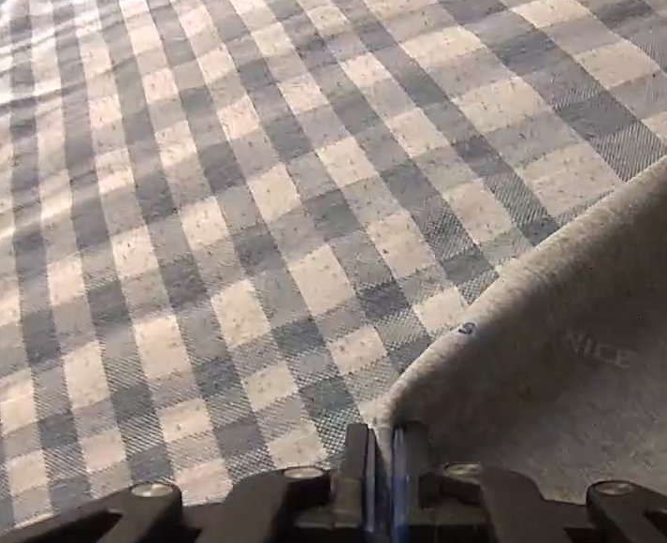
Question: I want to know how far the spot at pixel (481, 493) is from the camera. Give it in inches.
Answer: 3.7 inches

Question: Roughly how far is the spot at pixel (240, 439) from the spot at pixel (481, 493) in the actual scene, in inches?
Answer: 4.9 inches

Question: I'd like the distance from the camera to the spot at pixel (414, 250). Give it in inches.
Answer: 9.4 inches

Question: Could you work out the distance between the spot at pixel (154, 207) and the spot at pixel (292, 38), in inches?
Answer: 4.6 inches

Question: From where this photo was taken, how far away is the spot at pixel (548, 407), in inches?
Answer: 6.9 inches

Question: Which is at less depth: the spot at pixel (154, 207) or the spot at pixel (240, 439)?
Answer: the spot at pixel (240, 439)

